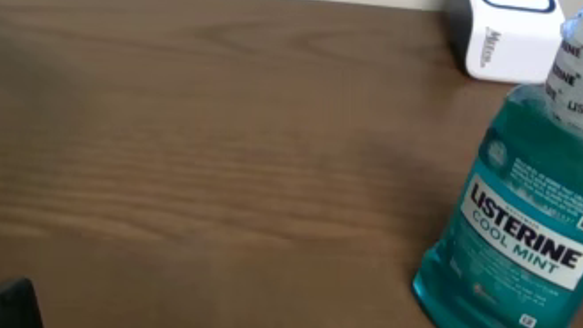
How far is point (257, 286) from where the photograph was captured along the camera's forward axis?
312 mm

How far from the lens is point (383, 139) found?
1.387 ft

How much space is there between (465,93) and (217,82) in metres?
0.212

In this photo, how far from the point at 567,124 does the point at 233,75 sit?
0.302 metres

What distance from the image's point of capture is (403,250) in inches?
13.45

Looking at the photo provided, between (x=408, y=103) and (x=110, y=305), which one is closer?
(x=110, y=305)

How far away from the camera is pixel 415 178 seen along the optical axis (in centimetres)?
39.3

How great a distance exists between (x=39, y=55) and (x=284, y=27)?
21.7 cm

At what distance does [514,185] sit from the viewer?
23.0cm

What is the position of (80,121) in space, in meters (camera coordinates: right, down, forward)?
(-0.144, -0.030, 0.399)

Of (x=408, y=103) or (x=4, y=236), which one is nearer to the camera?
(x=4, y=236)

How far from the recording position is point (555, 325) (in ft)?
0.833

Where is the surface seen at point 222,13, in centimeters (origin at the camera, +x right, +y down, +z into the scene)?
(-6.7, -14.7, 55.2)

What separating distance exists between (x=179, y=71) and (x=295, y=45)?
0.114 metres

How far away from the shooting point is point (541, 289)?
0.244 m

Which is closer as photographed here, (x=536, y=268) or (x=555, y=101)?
(x=555, y=101)

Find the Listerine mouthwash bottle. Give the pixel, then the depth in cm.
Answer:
(544, 227), 22.7 cm

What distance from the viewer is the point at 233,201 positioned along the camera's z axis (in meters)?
0.357
